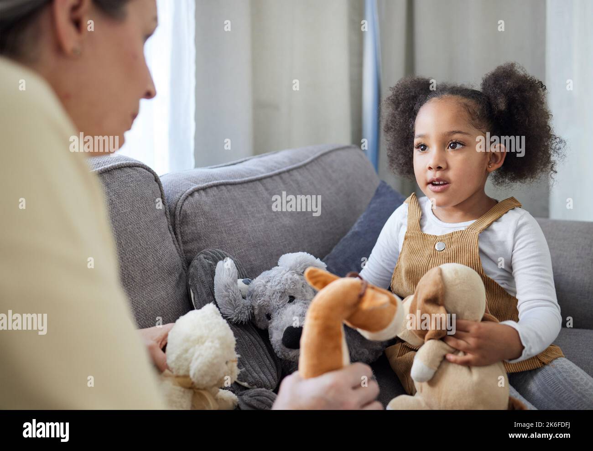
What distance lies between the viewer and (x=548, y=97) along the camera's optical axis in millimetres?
2229

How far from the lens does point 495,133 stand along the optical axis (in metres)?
1.17

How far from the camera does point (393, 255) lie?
48.6 inches

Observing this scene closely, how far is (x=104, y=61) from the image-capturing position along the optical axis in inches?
19.4

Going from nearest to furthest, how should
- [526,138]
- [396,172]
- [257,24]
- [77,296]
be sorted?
[77,296] → [526,138] → [396,172] → [257,24]

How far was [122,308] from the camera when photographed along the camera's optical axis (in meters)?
0.37

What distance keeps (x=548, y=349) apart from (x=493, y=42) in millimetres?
1690

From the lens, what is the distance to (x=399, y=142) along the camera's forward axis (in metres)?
1.35

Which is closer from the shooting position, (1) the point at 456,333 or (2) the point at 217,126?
(1) the point at 456,333

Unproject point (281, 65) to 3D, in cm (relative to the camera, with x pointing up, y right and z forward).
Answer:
(72, -7, 230)

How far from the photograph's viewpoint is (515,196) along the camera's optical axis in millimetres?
2193

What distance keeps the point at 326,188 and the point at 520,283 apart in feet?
2.56

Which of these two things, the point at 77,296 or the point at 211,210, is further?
the point at 211,210

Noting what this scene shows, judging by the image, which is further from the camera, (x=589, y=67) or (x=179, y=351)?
(x=589, y=67)

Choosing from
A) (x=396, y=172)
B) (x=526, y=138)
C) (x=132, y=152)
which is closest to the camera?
(x=526, y=138)

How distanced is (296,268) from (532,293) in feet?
1.49

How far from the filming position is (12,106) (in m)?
0.34

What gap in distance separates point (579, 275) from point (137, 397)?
5.07ft

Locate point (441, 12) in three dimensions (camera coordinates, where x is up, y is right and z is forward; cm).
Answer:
(97, 66, 234)

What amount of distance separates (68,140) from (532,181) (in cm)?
121

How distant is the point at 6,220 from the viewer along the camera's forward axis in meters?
0.34

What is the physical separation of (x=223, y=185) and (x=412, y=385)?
652 mm
